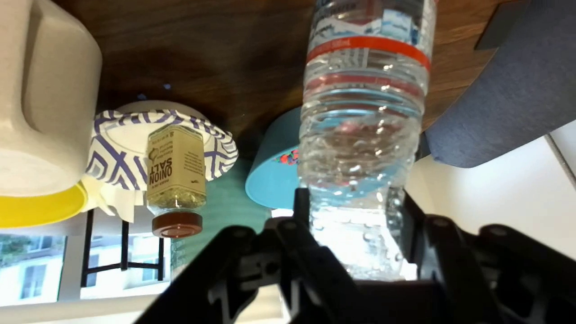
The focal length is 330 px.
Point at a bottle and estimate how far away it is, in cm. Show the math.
Pixel: (369, 57)
Edges: (300, 128), (417, 141)
Span in pixels = sqrt((417 - 300)^2 + (141 - 128)^2) = 118 px
Real span ≈ 5.7 cm
Distance = focal length * real span / span in pixels = 330 * 5.7 / 118 = 15.9 cm
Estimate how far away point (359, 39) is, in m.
0.15
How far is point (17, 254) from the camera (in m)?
1.74
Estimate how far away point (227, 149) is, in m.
0.31
